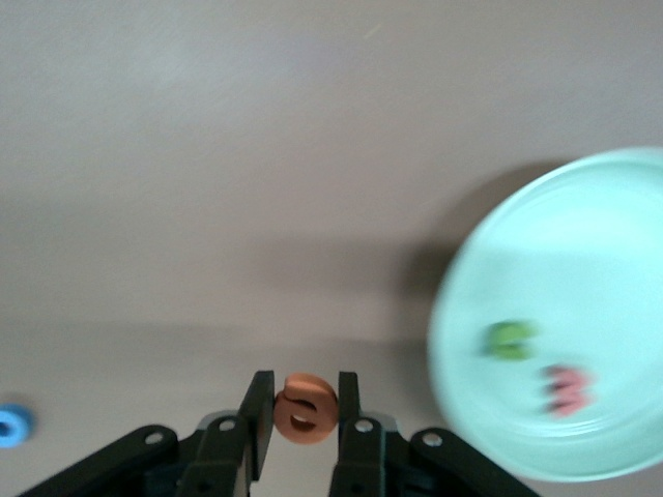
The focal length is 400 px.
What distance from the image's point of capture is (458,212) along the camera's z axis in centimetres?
23.3

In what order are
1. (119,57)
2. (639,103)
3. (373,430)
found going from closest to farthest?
(373,430), (119,57), (639,103)

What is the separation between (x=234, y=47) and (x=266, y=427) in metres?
0.184

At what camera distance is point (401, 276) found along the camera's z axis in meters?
0.239

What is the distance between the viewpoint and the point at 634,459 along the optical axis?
0.826ft

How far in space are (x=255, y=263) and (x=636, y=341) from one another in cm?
24.5

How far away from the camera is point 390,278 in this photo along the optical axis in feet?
0.785

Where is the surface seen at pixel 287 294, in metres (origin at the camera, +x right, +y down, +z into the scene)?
(-0.028, 0.026, 0.238)

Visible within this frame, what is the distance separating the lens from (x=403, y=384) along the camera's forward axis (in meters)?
0.254

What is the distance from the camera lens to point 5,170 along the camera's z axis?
0.215 meters

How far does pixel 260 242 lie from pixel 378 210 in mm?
70

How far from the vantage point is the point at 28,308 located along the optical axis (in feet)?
0.757

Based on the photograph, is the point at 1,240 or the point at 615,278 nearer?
the point at 1,240

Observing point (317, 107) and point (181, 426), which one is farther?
point (181, 426)

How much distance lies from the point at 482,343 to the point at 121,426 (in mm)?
231

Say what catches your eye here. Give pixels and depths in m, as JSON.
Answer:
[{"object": "mint-green plate", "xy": [580, 269], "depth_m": 0.240}]

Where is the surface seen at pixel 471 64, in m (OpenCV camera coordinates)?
(0.075, -0.101, 0.217)

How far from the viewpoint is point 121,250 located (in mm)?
227
